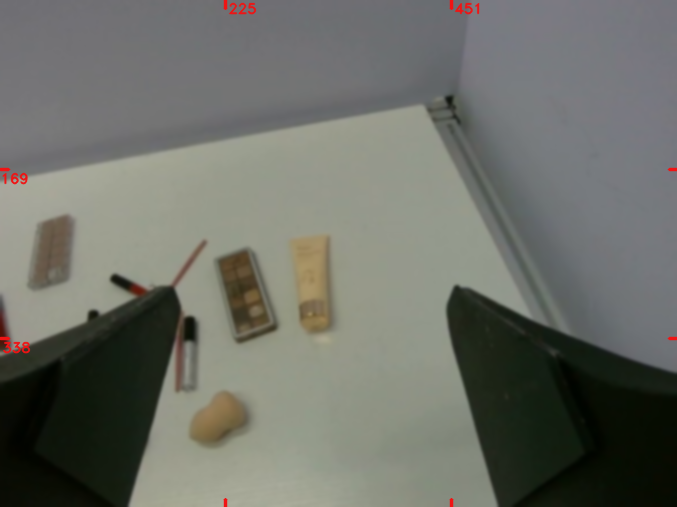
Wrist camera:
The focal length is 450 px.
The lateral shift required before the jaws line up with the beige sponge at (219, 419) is 0.089 metres to the left.
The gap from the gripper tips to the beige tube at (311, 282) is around 0.385 metres.
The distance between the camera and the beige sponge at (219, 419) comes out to 0.439 metres.
